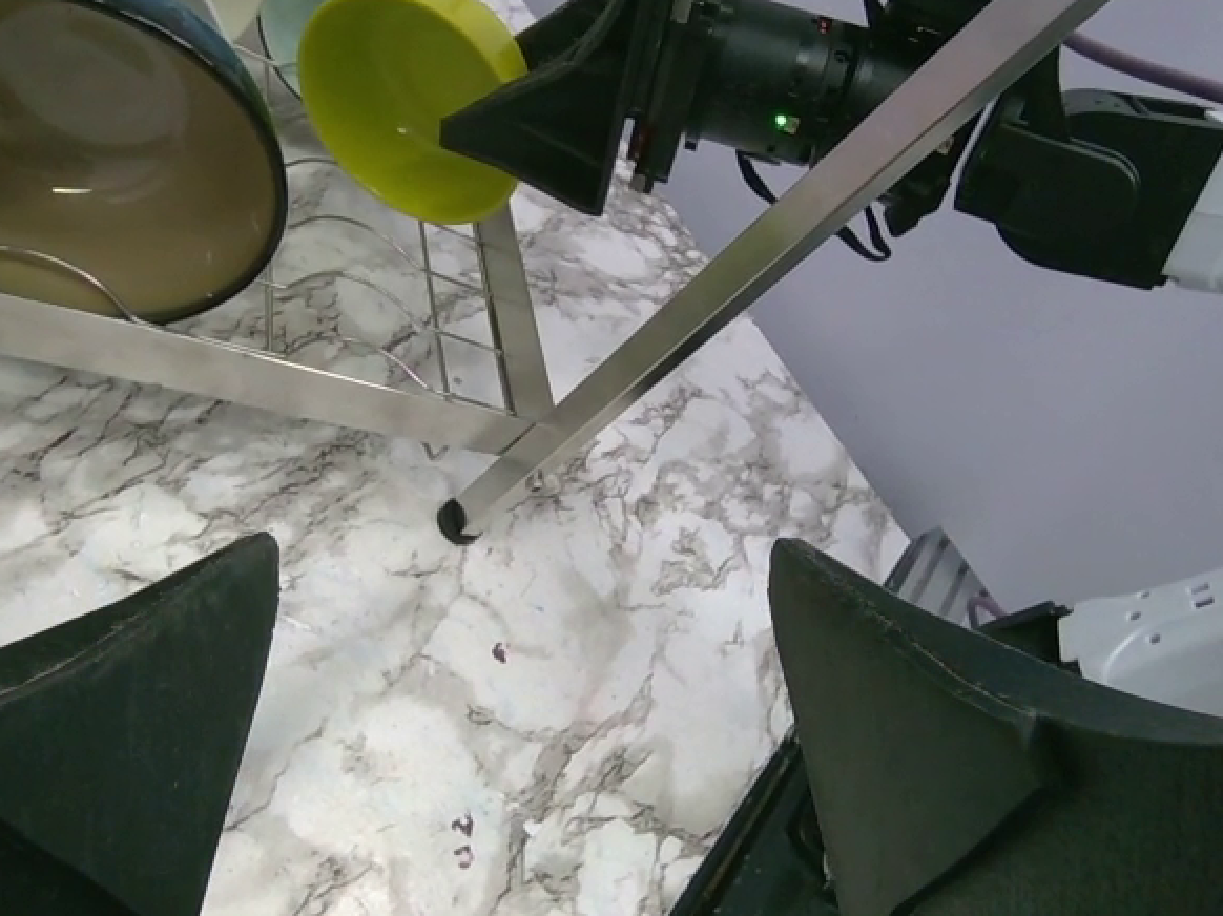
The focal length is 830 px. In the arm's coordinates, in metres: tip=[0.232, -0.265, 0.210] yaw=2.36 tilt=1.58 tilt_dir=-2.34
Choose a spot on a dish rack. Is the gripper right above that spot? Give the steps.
Dish rack: at (242, 354)
Spot straight below the gripper: (181, 822)
Error right in the image ≈ -0.041 m, after correcting for the viewing angle (in raw pixels, the point is right of the landing spot)
Error up in the image ≈ 0.128 m
Image right, in the arm's axes = (cos(yaw), sin(yaw)) = (cos(2.36), sin(2.36)) = (-0.710, 0.704)
Image up, in the arm's axes = (-sin(yaw), cos(yaw)) = (-0.704, -0.710)
Move = error right * image right + error up * image up = -0.041 * (-0.710, 0.704) + 0.128 * (-0.704, -0.710) = (-0.061, -0.120) m
Target = tip + move = (0.232, -0.265) + (-0.061, -0.120) = (0.171, -0.385) m
Length of the move = sqrt((-0.061)^2 + (-0.120)^2) = 0.135 m
Lined up (within 0.02 m)? 0.135 >= 0.02, so no
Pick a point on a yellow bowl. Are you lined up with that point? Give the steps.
Yellow bowl: at (400, 53)
Spot straight below the gripper: (181, 822)
Error right in the image ≈ -0.030 m, after correcting for the viewing angle (in raw pixels, the point is right of the landing spot)
Error up in the image ≈ 0.293 m
Image right, in the arm's axes = (cos(yaw), sin(yaw)) = (cos(2.36), sin(2.36)) = (-0.710, 0.704)
Image up, in the arm's axes = (-sin(yaw), cos(yaw)) = (-0.704, -0.710)
Move = error right * image right + error up * image up = -0.030 * (-0.710, 0.704) + 0.293 * (-0.704, -0.710) = (-0.185, -0.229) m
Target = tip + move = (0.232, -0.265) + (-0.185, -0.229) = (0.047, -0.494) m
Length of the move = sqrt((-0.185)^2 + (-0.229)^2) = 0.294 m
Lined up (within 0.02 m)? 0.294 >= 0.02, so no
